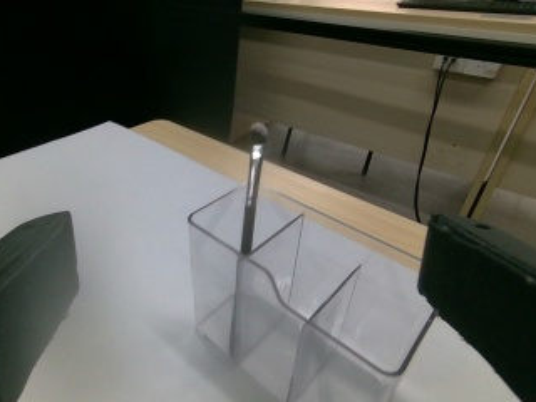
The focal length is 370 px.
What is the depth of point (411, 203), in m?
1.577
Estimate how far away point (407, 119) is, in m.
1.280
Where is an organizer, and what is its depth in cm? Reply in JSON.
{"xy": [330, 314], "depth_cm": 19.6}
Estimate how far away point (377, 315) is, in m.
0.207
